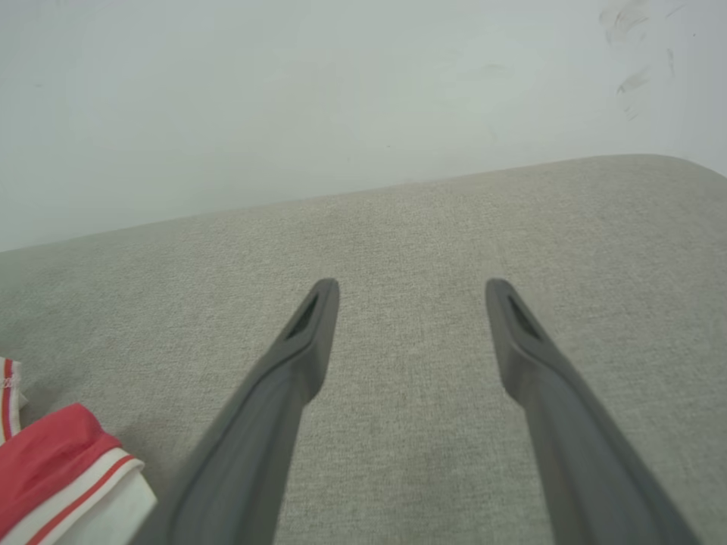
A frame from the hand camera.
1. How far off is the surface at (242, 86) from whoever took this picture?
Roughly 542 mm.
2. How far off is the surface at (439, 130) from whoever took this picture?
Roughly 559 mm.
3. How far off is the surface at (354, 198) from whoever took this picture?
Roughly 416 mm.
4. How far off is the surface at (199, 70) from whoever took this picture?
Roughly 533 mm.
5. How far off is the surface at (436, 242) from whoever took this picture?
Roughly 303 mm.
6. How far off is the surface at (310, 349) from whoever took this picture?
Roughly 85 mm.
